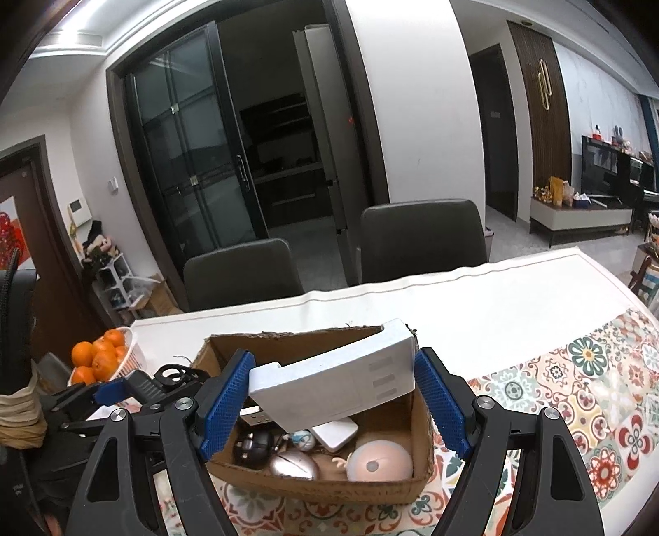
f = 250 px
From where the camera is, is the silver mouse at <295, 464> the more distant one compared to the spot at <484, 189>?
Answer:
nope
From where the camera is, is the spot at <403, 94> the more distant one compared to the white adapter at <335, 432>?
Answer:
yep
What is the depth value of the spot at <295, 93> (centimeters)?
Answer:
Approximately 247.3 centimeters.
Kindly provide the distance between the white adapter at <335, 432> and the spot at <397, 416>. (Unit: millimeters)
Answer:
About 85 millimeters.
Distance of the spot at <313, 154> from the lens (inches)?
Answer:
116.3 inches or so.
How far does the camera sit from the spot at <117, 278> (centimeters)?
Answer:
Roughly 130.0 centimeters from the viewpoint.
